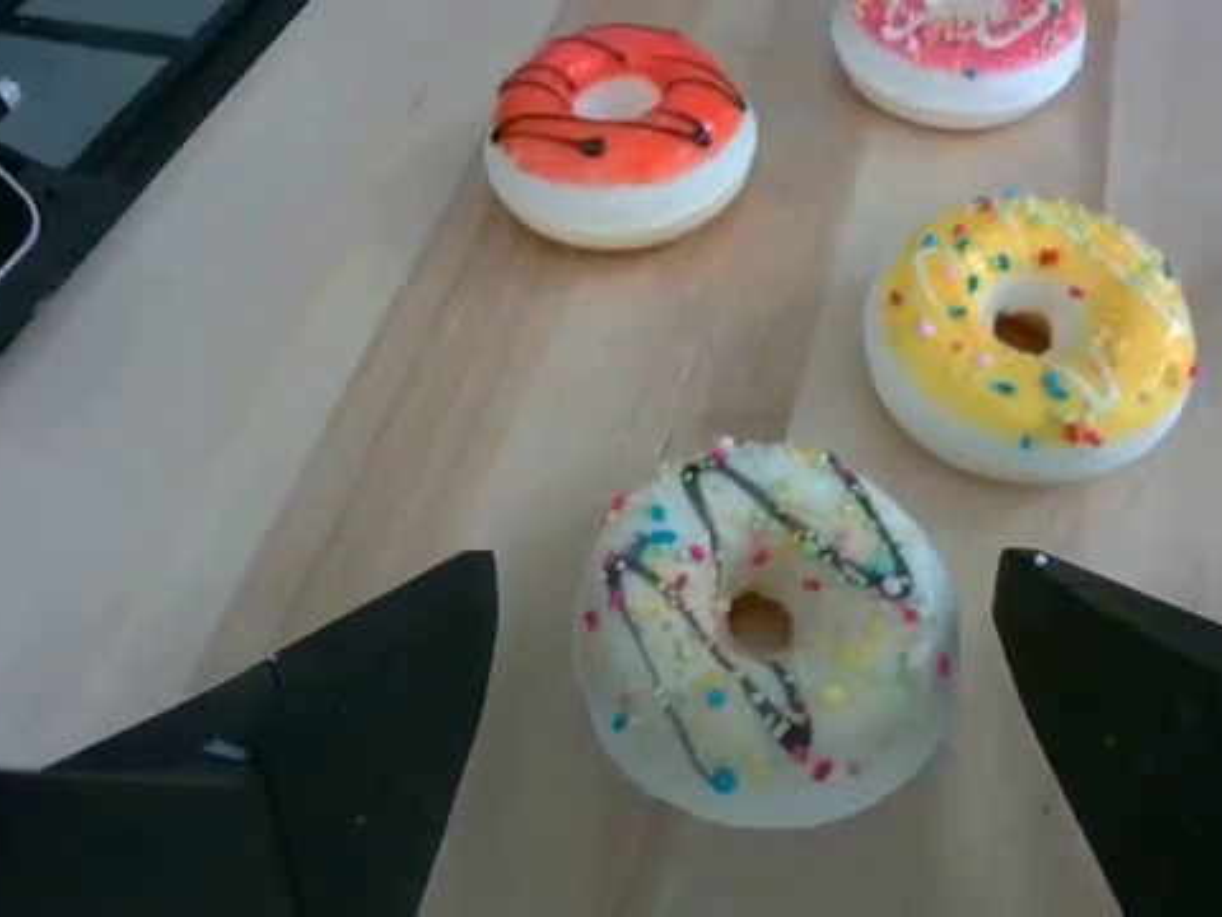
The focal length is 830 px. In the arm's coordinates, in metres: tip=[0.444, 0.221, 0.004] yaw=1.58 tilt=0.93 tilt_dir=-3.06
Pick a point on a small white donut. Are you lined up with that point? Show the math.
Small white donut: pixel (762, 627)
Going straight down, the gripper lands at: (768, 594)
Offset right in the image ≈ -0.001 m
Offset up in the image ≈ -0.005 m
Image right, in the arm's axes = (cos(yaw), sin(yaw)) = (cos(1.58), sin(1.58)) = (-0.009, 1.000)
Image up, in the arm's axes = (-sin(yaw), cos(yaw)) = (-1.000, -0.009)
Move = offset right * image right + offset up * image up = -0.001 * (-0.009, 1.000) + (-0.005) * (-1.000, -0.009) = (0.005, -0.001) m
Target = tip + move = (0.444, 0.221) + (0.005, -0.001) = (0.449, 0.220) m
Length of the move = sqrt(0.005^2 + (-0.001)^2) = 0.005 m
Lined up (within 0.02 m)? 0.005 < 0.02, so yes
